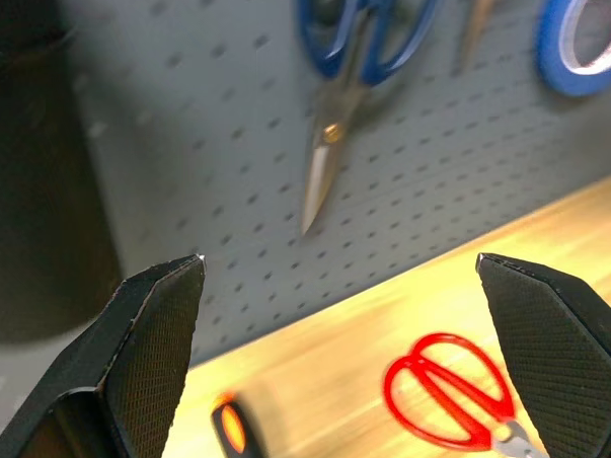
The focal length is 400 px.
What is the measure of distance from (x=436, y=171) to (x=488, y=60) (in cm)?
9.2

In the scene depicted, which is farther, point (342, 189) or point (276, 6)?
point (342, 189)

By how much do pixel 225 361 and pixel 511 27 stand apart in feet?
1.087

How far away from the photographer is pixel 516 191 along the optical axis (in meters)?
0.400

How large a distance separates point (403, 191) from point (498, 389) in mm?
167

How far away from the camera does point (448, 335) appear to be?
12.71 inches

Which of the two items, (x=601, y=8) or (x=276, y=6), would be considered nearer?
(x=276, y=6)

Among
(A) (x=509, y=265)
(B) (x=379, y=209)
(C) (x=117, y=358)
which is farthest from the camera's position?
(B) (x=379, y=209)

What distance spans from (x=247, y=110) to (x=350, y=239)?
150mm

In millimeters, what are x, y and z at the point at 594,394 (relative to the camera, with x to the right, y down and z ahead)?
(46, 27, 63)

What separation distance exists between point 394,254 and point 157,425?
32.4 centimetres

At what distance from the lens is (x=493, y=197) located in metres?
0.391

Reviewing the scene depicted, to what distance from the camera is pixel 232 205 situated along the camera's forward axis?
0.898 feet

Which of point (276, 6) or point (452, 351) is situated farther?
point (452, 351)

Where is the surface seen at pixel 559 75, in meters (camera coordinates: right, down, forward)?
(0.207, -0.125, 0.323)

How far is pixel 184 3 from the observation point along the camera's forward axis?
0.643 feet

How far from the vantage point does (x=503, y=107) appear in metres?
0.328

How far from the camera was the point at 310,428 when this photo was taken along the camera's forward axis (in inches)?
10.93

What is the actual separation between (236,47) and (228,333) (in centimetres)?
22.7

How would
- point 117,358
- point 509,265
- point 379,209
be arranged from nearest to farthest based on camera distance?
point 117,358 → point 509,265 → point 379,209

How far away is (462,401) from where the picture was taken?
0.283 meters

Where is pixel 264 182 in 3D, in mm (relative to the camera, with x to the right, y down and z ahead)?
(-27, -31, 271)

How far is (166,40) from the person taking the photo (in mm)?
202
